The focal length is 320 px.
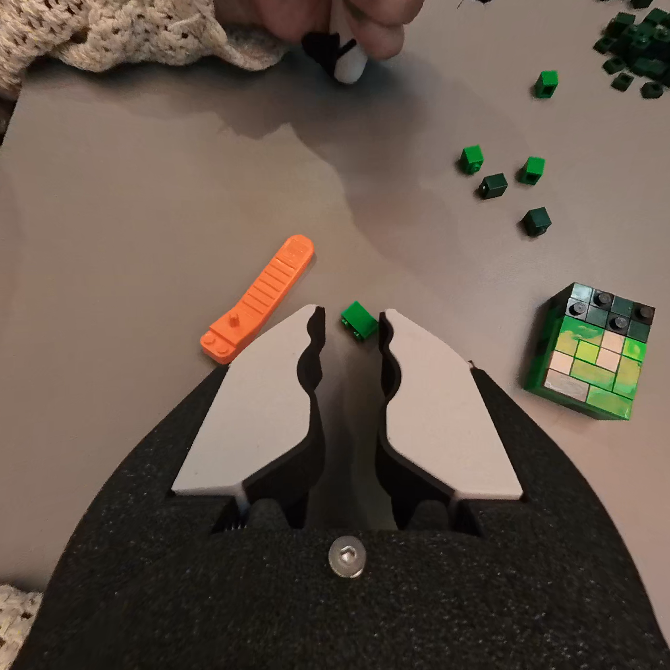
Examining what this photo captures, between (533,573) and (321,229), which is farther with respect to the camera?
(321,229)

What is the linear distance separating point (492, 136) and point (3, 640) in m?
0.300

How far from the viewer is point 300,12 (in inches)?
6.37

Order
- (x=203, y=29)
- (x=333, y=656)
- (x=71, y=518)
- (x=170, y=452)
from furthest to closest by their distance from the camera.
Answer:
(x=203, y=29) > (x=71, y=518) > (x=170, y=452) > (x=333, y=656)

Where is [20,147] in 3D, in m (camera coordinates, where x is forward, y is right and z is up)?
(0.203, -0.188, 0.112)

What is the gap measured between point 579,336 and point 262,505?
5.28 inches

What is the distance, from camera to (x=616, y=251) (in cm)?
14.9

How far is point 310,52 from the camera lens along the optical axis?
17.7 cm

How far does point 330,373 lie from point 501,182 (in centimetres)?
12.7

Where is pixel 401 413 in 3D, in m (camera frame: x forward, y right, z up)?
(0.078, 0.017, -0.019)

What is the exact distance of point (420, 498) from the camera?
0.068m

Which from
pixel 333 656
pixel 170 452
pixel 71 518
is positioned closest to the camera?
pixel 333 656

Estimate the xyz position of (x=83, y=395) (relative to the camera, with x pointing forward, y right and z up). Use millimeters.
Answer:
(159, -118, -29)

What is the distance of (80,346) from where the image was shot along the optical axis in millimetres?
166

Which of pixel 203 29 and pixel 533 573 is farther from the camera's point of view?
pixel 203 29

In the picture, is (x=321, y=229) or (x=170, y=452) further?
(x=321, y=229)

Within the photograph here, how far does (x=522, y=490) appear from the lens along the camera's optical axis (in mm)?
61

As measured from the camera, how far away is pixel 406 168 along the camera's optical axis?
0.173m

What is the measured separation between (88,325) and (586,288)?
0.765 ft

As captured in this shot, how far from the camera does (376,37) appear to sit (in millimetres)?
149

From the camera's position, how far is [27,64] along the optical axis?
21.3cm

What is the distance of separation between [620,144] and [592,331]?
0.386ft

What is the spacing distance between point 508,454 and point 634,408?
11.1 centimetres
